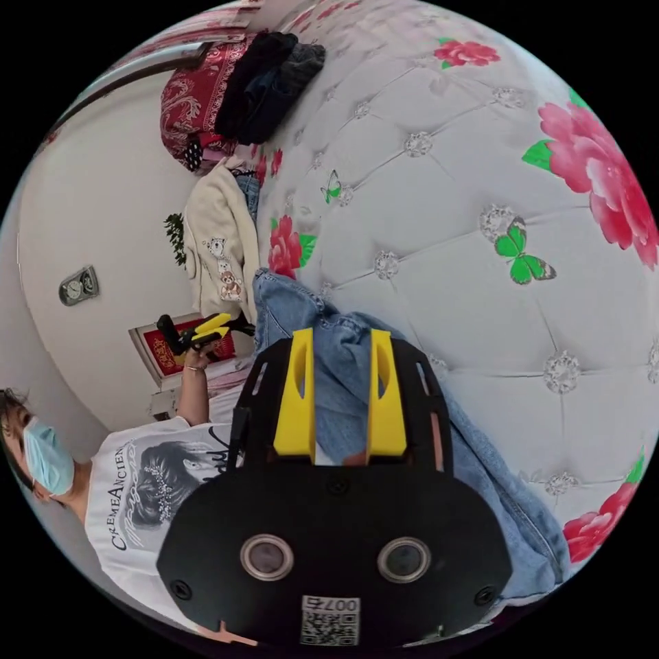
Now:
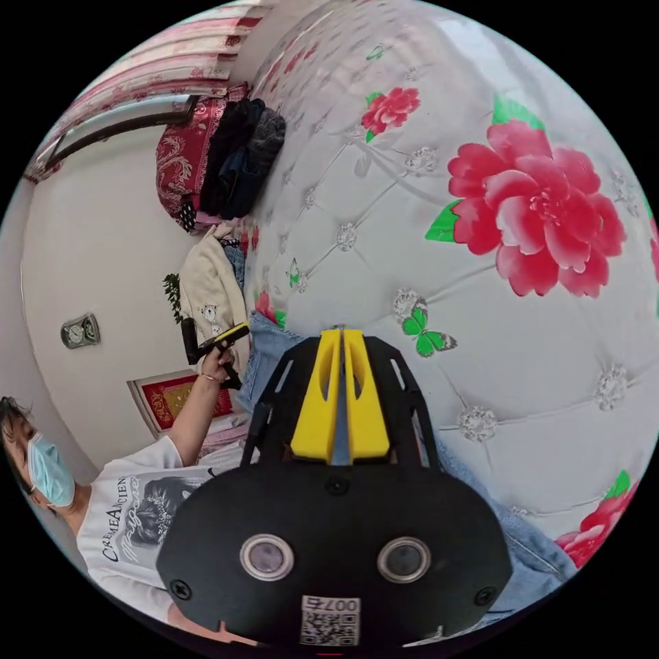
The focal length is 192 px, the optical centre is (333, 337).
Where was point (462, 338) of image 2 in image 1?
[561, 270]
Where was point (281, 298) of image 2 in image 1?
[311, 218]
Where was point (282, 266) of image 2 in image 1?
[315, 182]
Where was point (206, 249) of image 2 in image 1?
[215, 179]
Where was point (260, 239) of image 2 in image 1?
[284, 162]
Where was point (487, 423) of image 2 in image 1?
[571, 372]
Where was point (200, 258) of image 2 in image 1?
[208, 188]
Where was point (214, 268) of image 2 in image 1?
[224, 197]
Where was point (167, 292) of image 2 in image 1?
[168, 233]
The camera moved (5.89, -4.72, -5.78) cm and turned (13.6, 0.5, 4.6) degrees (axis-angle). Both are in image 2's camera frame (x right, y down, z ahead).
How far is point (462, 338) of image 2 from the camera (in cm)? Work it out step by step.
Match in image 1: (561, 270)
Lens distortion: too large to triangulate
Estimated depth ≈ 14.7 cm
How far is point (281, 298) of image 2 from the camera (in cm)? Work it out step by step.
Match in image 1: (311, 218)
Lens distortion: too large to triangulate
Estimated depth ≈ 42.6 cm
